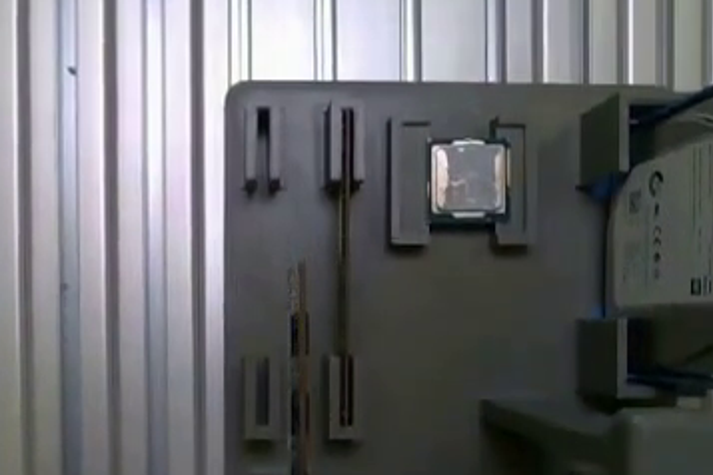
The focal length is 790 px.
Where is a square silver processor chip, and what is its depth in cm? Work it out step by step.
Location: (468, 190)
Endpoints: (468, 140), (468, 222)
Apparent span = 222 - 140 = 82 px
Real span ~ 3.5 cm
Distance from the camera = focal length * real span / apparent span = 790 * 3.5 / 82 = 33.7 cm
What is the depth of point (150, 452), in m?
0.363
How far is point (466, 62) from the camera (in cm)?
35.9
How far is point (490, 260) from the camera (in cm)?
35.4
